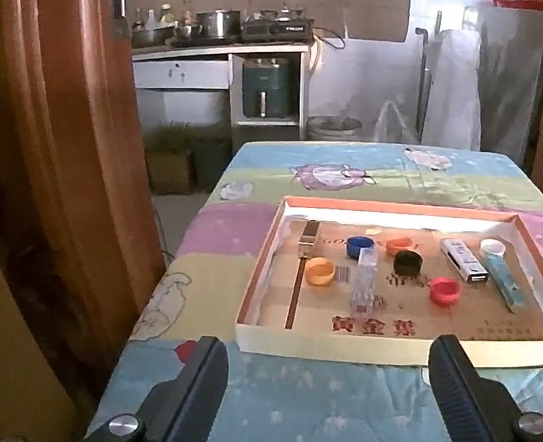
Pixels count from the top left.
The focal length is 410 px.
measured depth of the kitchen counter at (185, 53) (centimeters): 170.3
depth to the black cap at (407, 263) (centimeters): 40.3
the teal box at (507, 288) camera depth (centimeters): 35.8
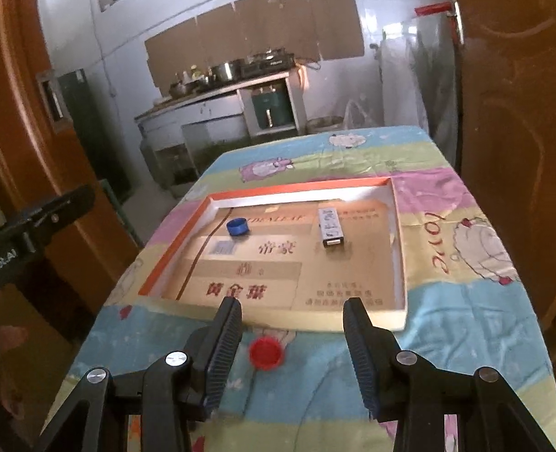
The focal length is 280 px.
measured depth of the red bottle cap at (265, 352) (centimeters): 23.3
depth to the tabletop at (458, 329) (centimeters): 20.2
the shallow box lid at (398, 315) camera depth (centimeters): 20.7
